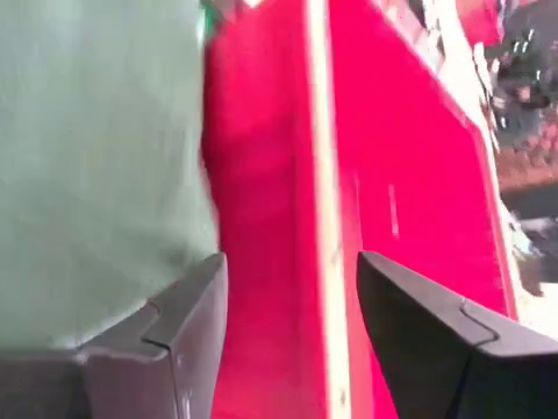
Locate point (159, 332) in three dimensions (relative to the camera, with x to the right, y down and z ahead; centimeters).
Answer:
(-1.9, 2.0, 6.0)

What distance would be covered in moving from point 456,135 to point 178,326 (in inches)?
20.21

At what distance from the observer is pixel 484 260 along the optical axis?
46.1 centimetres

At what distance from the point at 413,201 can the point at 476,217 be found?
0.255ft

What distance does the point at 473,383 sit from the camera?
5.9 cm

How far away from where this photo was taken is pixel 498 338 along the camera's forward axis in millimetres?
61

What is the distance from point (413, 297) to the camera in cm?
7.6

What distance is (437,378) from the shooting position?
0.224 feet

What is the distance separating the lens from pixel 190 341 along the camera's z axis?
65mm

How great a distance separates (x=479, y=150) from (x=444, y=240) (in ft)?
0.394

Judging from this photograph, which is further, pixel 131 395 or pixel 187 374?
pixel 187 374

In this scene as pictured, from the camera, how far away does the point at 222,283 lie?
0.092 metres

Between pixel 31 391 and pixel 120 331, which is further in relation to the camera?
pixel 120 331

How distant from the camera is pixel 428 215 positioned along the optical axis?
1.665ft

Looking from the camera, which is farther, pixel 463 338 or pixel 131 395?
pixel 463 338

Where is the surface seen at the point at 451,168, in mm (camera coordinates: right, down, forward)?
(222, -53, 502)

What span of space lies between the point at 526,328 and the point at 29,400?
72mm

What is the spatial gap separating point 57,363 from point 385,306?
7.0 centimetres

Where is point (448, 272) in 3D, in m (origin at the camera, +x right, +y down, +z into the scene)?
(0.208, 0.078, 0.480)

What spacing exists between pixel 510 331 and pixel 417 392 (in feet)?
0.072

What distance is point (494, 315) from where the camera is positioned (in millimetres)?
68
